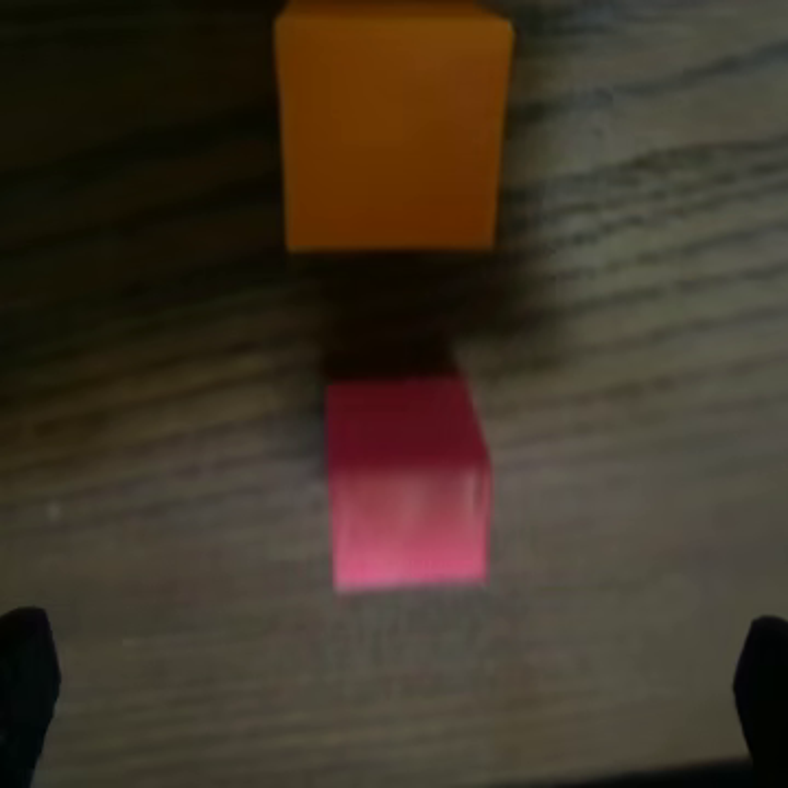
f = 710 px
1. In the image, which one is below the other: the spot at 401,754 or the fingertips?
The spot at 401,754
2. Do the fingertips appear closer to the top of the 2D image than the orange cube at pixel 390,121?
No
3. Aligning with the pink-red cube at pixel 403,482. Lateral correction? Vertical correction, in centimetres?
Right: 0.1 centimetres; up: 1.4 centimetres
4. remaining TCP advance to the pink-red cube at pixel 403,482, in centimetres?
About 2.2 centimetres
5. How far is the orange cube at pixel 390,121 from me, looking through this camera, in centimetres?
About 8.0 centimetres
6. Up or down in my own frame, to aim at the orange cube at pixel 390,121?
Up
